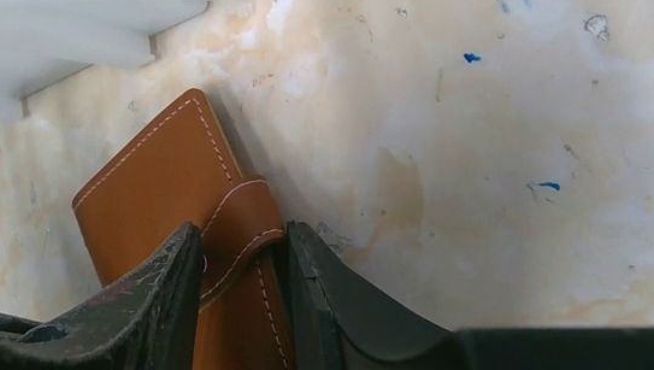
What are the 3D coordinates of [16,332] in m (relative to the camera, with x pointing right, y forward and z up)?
(-0.105, 0.166, -0.050)

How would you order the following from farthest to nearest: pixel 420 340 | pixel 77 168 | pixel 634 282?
pixel 77 168 > pixel 634 282 > pixel 420 340

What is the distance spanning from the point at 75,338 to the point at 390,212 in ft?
0.29

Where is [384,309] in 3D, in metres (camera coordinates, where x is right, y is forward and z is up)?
(0.009, 0.089, -0.020)

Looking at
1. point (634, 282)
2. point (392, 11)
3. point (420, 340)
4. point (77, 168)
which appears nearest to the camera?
point (420, 340)

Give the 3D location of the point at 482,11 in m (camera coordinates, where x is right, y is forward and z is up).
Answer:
(0.036, 0.126, 0.041)

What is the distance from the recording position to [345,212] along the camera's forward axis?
0.481ft

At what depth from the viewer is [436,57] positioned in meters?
0.13

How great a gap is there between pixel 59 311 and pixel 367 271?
151 mm

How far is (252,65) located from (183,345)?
0.09 m

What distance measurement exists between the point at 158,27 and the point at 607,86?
13.2cm

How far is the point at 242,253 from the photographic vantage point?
14.5 centimetres

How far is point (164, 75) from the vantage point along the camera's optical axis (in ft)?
0.59

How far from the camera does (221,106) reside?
167 millimetres

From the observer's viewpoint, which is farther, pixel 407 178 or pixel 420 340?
pixel 407 178

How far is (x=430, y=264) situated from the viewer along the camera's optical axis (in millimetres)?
136

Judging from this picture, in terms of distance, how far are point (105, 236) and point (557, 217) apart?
139 millimetres

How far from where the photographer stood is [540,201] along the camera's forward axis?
12.3cm

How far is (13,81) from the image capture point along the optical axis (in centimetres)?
19.3

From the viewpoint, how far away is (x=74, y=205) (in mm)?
183

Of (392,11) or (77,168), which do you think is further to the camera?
(77,168)

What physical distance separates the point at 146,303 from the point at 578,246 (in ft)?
0.30
